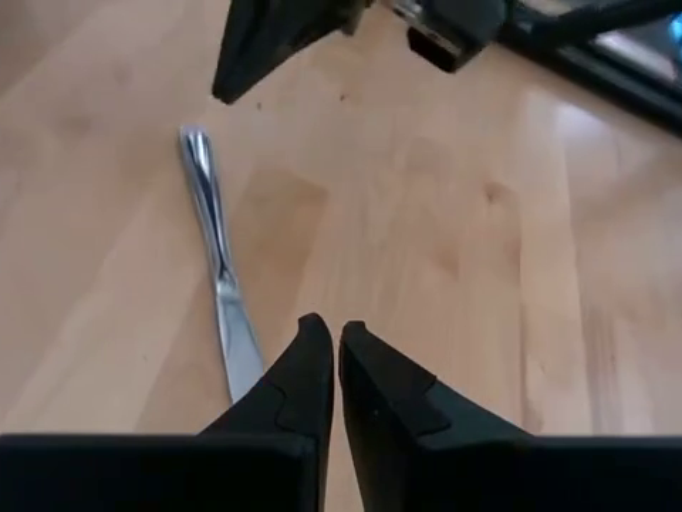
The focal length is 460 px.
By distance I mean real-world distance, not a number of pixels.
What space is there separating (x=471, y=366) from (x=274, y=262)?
0.404ft

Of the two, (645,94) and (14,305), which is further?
(645,94)

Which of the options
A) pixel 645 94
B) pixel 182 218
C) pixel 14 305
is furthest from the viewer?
pixel 645 94

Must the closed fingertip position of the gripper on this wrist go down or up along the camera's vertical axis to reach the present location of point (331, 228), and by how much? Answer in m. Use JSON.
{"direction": "up", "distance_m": 0.037}

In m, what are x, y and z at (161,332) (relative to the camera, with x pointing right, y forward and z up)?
(-0.083, 0.206, -0.035)

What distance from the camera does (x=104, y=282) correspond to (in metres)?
0.207

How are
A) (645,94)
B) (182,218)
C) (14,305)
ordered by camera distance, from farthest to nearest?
(645,94) > (182,218) > (14,305)

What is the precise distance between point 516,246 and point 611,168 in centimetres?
16.8

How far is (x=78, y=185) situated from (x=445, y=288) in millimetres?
213

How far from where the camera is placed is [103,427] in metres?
0.178

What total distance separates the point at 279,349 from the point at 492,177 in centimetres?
22.0

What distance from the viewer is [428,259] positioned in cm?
29.0

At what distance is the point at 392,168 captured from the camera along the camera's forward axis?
31.9 cm

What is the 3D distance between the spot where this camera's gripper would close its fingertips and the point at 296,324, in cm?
12.7

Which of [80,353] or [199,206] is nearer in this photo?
[80,353]

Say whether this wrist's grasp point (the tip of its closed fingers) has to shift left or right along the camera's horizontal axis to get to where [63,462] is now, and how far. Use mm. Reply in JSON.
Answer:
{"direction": "left", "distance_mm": 21}

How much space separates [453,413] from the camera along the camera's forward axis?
6.4cm

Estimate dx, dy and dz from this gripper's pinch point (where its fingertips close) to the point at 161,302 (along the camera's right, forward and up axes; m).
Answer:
(-0.086, 0.103, -0.002)

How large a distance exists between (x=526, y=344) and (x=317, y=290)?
133mm

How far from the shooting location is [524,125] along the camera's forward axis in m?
0.408

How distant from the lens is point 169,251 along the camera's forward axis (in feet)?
0.746

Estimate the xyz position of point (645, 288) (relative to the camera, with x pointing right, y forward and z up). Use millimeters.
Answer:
(222, 355, -24)

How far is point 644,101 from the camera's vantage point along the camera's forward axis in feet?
1.593

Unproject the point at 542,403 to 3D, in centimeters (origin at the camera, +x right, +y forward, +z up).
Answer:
(11.3, 26.8, -8.3)

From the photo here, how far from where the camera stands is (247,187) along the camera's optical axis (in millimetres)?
266

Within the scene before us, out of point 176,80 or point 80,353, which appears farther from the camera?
point 176,80

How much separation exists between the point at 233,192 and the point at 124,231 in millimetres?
65
